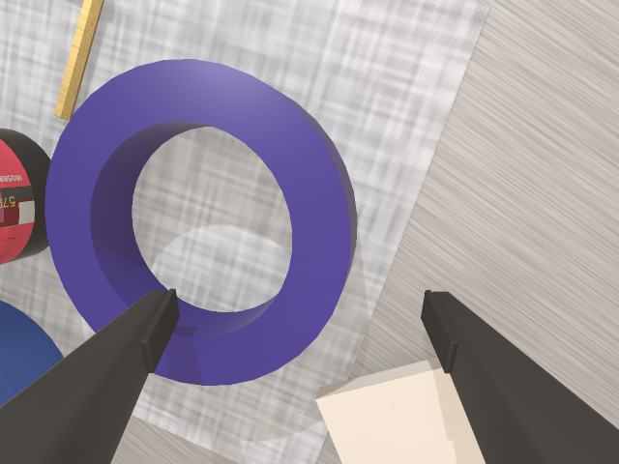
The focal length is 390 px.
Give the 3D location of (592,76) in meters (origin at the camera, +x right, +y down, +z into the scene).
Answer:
(0.090, -0.049, 0.125)

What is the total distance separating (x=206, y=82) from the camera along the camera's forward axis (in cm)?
12.5

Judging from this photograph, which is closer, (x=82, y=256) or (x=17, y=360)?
(x=82, y=256)

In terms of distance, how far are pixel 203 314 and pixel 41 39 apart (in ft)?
0.427

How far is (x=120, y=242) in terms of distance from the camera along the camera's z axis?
15.9 centimetres

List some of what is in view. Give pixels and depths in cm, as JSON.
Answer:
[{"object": "tile", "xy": [399, 418], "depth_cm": 15.0}, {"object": "hex key", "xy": [78, 58], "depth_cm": 15.3}]

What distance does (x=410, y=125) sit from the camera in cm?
13.8

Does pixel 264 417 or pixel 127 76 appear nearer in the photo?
pixel 127 76

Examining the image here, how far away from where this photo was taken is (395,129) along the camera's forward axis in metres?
0.139

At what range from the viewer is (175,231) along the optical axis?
16.4cm

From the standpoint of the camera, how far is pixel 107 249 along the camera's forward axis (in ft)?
0.497

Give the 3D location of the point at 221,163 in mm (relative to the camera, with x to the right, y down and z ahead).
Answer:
(-35, -27, 154)

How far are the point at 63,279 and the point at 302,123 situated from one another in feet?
0.358

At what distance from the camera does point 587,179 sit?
0.130 meters

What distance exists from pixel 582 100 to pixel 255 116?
10.5cm

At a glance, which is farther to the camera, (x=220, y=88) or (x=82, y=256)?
(x=82, y=256)

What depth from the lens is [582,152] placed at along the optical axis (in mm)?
129
